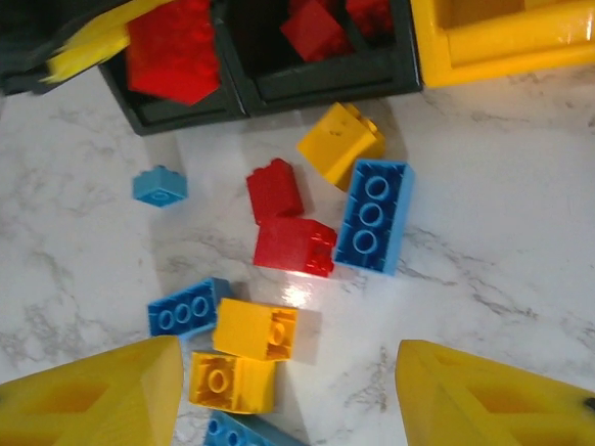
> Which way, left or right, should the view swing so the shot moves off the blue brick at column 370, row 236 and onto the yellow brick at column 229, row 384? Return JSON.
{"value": "left"}
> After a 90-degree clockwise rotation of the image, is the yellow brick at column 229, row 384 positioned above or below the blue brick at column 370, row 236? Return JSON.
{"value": "above"}
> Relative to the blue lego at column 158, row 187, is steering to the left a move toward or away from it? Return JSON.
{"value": "toward"}
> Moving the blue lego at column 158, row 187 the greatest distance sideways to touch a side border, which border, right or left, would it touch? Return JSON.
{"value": "right"}
